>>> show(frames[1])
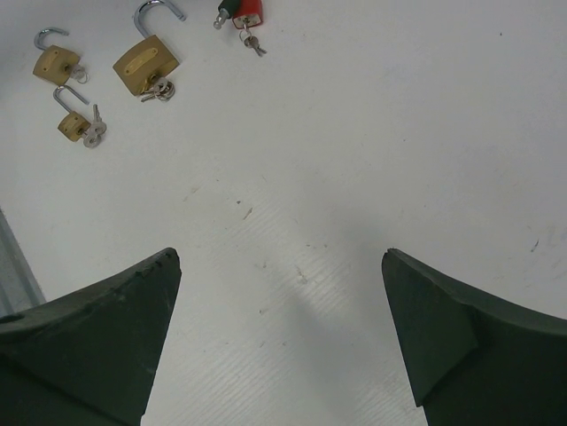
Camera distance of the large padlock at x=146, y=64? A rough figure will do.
Roughly 40 cm.
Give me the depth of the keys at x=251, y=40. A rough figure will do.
I'd say 40 cm.
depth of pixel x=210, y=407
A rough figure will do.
Roughly 32 cm.
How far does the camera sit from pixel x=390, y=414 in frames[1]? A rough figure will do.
29 cm, roughly.
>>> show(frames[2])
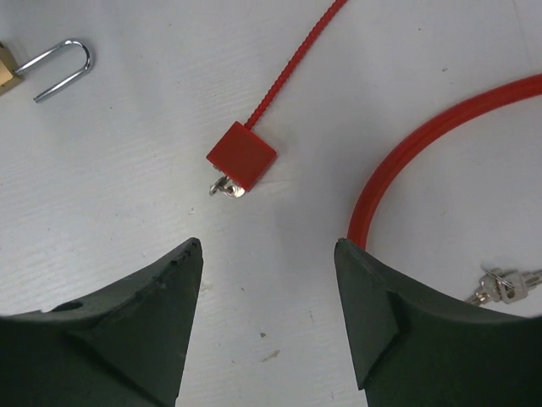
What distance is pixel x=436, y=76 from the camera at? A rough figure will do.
The depth is 21 cm.
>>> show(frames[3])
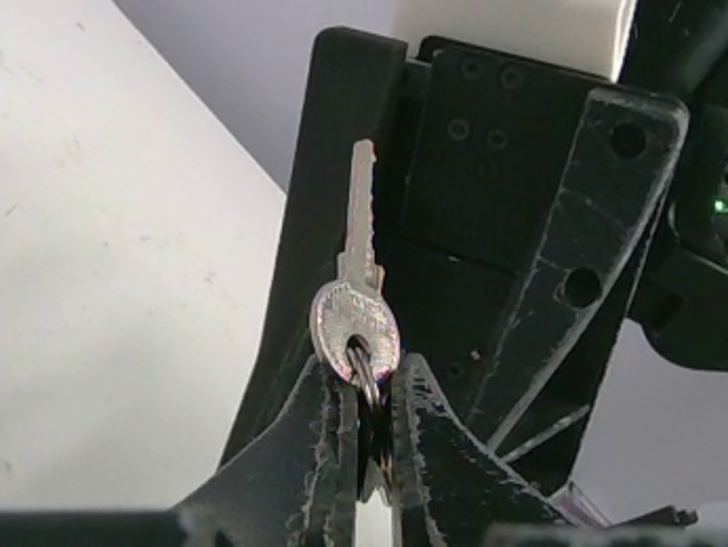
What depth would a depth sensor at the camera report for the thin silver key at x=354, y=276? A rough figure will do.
13 cm, roughly.
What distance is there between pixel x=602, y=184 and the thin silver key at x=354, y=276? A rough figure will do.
Estimated: 7 cm.
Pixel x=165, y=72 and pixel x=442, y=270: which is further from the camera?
My answer is pixel x=165, y=72.
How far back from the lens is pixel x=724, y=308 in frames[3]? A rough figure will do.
27 cm.
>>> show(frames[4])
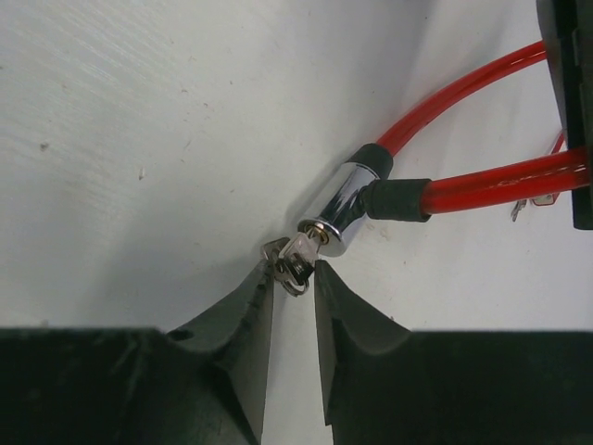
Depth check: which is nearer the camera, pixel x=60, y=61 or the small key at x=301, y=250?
Pixel x=60, y=61 is nearer.
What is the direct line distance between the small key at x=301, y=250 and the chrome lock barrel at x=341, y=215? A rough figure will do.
It comes to 2 cm.
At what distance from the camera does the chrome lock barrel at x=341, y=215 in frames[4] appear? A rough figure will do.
Estimated at 15 cm.
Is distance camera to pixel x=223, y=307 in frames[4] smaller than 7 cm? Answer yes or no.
No.
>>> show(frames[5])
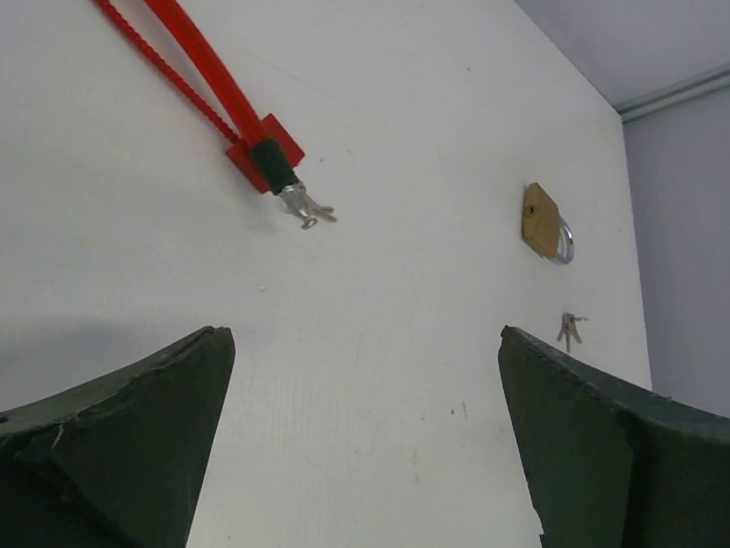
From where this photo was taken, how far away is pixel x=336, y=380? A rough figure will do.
28 cm or so.
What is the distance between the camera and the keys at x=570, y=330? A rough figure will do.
Roughly 52 cm.
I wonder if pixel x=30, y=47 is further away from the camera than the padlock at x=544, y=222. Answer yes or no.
No.
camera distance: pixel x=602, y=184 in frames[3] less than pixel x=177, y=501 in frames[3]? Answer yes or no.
No.
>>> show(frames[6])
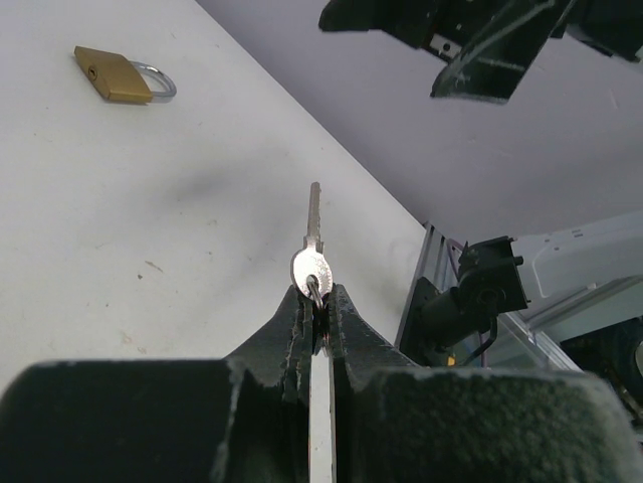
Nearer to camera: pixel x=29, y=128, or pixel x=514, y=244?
Pixel x=29, y=128, by the look of it.
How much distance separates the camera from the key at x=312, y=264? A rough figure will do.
13 cm or so.
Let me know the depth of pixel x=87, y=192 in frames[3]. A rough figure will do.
Close to 50 cm.
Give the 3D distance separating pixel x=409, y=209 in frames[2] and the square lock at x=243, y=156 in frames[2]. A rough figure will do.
The distance is about 11 cm.
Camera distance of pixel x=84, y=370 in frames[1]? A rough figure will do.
8 cm, roughly.
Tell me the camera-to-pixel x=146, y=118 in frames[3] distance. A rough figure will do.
Pixel x=146, y=118 in frames[3] sits about 61 cm away.
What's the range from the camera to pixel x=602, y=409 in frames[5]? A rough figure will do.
8 cm or so.
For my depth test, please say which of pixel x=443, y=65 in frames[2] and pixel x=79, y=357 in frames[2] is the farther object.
I think pixel x=443, y=65 in frames[2].
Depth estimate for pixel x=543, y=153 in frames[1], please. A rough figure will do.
It's 32 cm away.
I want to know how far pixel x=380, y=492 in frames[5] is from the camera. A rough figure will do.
Around 29 cm.
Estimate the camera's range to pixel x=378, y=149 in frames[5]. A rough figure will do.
Its depth is about 34 cm.
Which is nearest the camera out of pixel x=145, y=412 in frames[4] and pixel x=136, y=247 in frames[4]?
It's pixel x=145, y=412 in frames[4].
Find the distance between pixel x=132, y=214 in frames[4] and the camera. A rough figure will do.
Its depth is about 13 cm.
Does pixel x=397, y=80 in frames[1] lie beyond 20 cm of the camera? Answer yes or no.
Yes.
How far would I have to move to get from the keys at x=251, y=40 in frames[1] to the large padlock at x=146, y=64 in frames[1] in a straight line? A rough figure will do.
They're about 13 cm apart.
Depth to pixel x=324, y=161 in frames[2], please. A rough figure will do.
The camera is 22 cm from pixel x=324, y=161 in frames[2].
